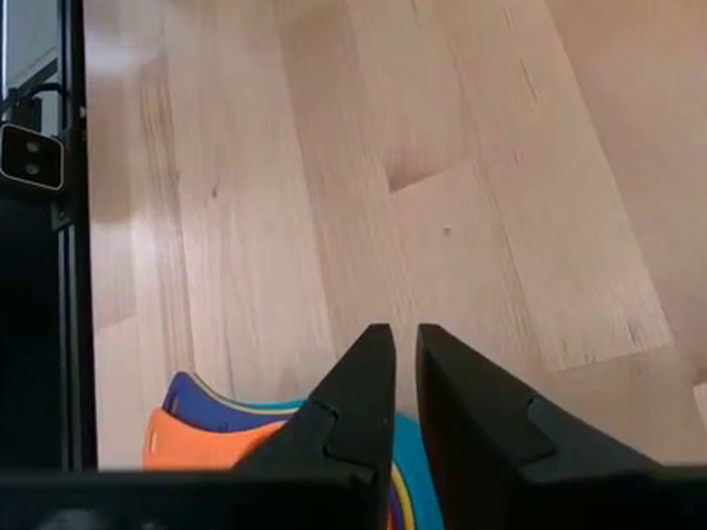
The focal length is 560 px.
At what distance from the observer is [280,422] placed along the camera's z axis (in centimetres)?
20.7

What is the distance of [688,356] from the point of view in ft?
0.637

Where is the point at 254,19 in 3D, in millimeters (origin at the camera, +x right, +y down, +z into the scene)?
(-61, -153, 349)

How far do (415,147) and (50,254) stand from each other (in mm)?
289

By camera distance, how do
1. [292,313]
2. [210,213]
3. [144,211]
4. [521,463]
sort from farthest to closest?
[144,211] → [210,213] → [292,313] → [521,463]

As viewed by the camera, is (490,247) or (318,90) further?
(318,90)

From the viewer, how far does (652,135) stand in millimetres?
214

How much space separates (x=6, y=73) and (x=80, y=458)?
245.6 centimetres

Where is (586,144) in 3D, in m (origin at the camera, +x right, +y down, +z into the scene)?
(0.096, -0.050, 0.227)

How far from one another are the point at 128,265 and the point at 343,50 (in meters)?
0.193

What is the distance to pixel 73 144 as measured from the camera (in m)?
0.417

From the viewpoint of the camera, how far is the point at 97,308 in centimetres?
37.5

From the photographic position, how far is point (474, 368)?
87 millimetres

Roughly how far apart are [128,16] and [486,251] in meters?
0.345

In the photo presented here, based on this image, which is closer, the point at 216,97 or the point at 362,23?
the point at 362,23

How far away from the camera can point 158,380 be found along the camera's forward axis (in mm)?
332

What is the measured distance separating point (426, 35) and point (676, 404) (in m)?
0.200

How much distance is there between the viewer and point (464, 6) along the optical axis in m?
0.271

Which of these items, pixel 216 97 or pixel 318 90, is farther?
pixel 216 97

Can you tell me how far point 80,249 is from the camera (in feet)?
1.300

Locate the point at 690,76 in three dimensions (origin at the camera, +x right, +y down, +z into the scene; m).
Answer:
(0.130, -0.072, 0.211)

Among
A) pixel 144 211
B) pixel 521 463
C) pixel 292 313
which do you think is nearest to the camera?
pixel 521 463
